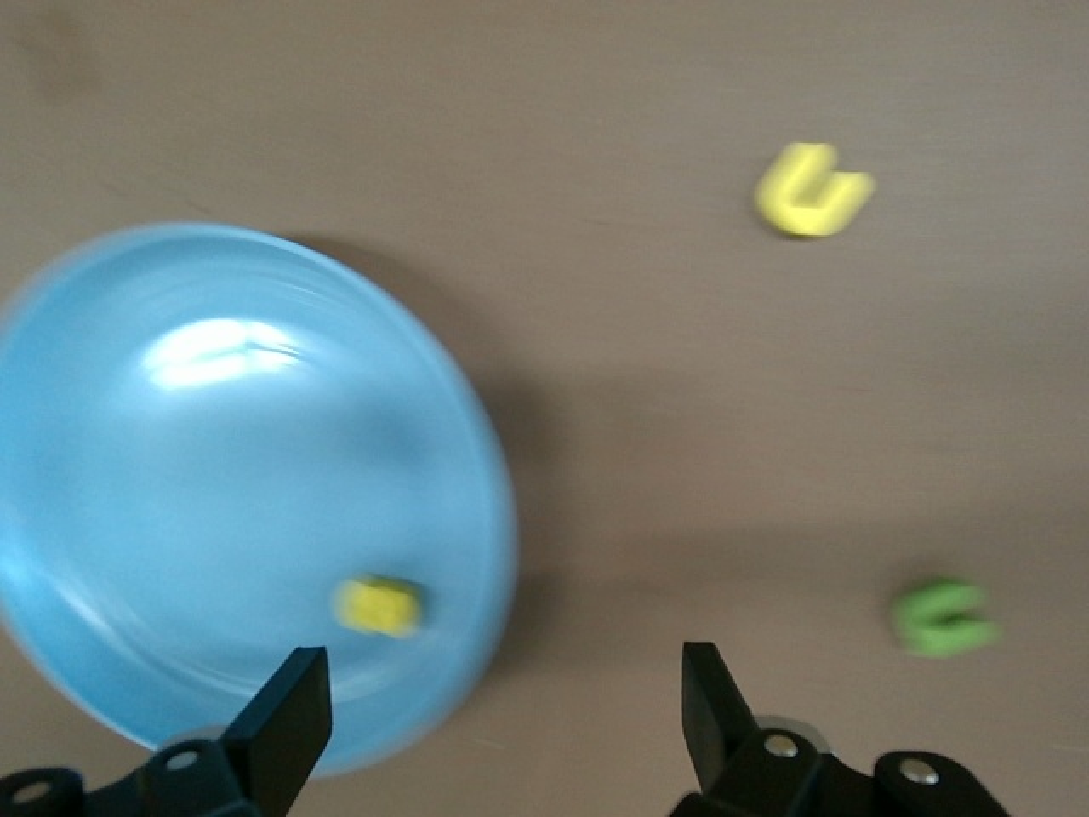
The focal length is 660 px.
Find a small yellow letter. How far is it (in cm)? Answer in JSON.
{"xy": [376, 605], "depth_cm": 23.8}
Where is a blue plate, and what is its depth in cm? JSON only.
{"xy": [189, 494], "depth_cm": 24.6}
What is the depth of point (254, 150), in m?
0.226
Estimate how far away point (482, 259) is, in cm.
22.4
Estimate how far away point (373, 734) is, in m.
0.241
